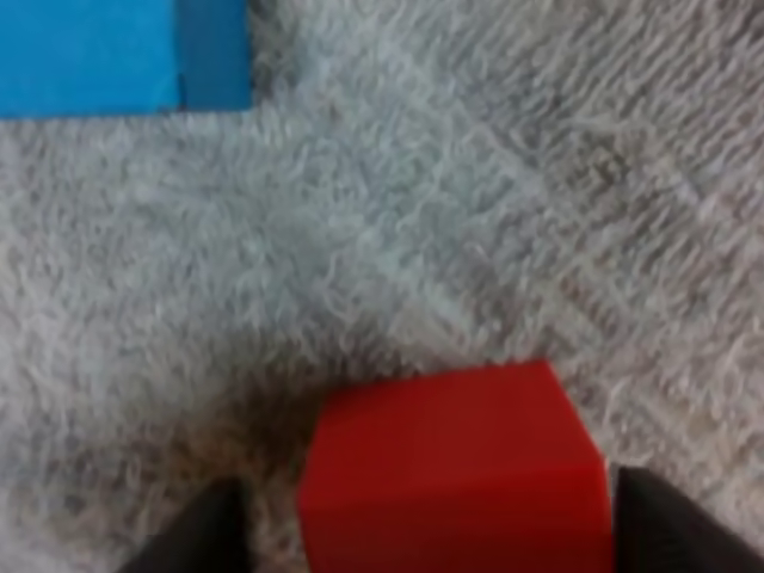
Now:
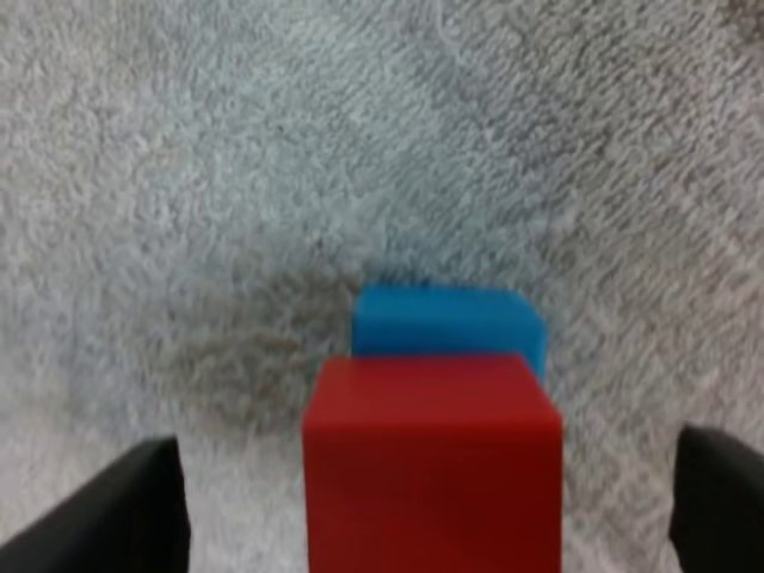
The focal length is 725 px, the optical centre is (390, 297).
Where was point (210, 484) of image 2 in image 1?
out of view
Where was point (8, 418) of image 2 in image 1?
out of view
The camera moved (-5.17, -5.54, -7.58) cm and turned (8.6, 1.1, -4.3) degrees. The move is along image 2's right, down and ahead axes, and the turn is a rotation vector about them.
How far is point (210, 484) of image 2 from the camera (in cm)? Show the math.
Match in image 1: out of view, so can't triangulate
Depth ~ 19.5 cm
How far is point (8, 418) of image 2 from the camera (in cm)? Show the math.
Match in image 1: out of view, so can't triangulate
Depth ~ 19.1 cm
